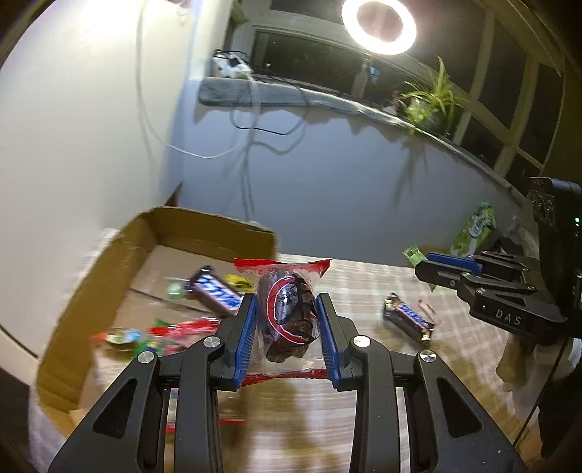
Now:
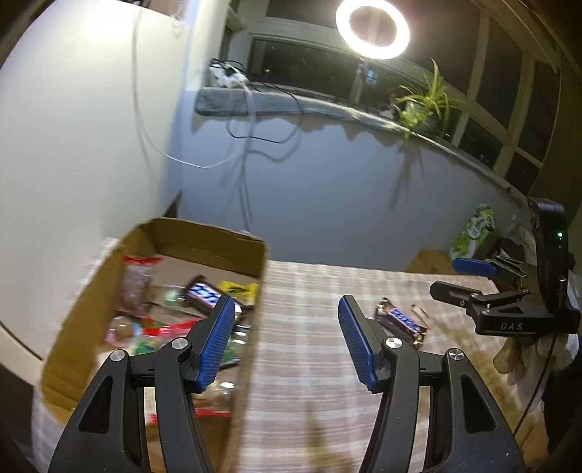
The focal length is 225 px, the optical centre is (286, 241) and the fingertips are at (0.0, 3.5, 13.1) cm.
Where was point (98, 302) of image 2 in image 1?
[96, 296]
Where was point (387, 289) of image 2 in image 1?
[395, 284]
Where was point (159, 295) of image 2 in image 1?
[161, 289]
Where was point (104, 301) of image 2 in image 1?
[102, 294]
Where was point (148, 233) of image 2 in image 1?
[150, 223]
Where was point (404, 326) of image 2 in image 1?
[413, 322]
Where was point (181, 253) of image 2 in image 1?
[184, 244]
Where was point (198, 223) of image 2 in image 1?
[203, 213]
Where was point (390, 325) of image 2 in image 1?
[399, 321]
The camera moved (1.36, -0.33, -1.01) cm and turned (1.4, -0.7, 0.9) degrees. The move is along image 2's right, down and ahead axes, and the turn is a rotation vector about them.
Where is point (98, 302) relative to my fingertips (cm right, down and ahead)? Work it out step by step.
In image 1: (96, 296)
Lens distortion: too large to triangulate
Depth ≈ 16.4 cm
Right of the camera ≈ -19.4 cm
Down from the camera ≈ 6.3 cm
Offset = (right, down, depth) − fingertips = (-19.4, 6.3, 16.4) − (0.0, 3.5, 13.1) = (-19.4, 2.8, 3.3) cm
Would the fingertips close on that exact spot? no
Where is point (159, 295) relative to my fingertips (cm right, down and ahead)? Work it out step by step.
In image 1: (161, 289)
Lens distortion: too large to triangulate
Depth ≈ 22.6 cm
Right of the camera ≈ -14.8 cm
Down from the camera ≈ 6.3 cm
Offset = (right, down, depth) − fingertips = (-14.8, 6.3, 22.6) − (0.0, 3.5, 13.1) = (-14.8, 2.8, 9.5) cm
Would the fingertips close on that exact spot? no
